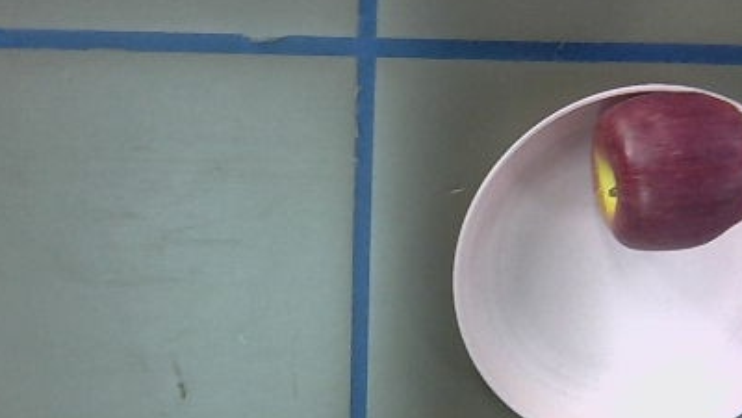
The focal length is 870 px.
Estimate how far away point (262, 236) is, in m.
0.47
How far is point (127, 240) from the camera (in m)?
0.47
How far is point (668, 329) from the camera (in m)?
0.49
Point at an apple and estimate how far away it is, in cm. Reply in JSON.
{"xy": [672, 151], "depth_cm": 38.8}
